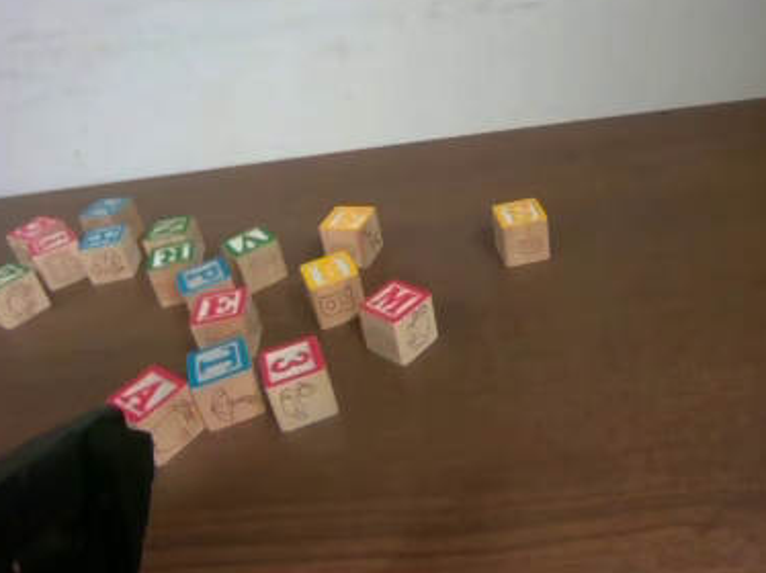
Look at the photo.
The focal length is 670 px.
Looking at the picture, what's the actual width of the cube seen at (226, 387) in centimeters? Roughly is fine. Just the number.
3
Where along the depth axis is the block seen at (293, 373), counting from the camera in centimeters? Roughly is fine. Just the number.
33
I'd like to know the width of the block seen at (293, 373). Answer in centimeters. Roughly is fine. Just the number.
3
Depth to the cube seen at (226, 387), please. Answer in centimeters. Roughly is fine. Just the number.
33
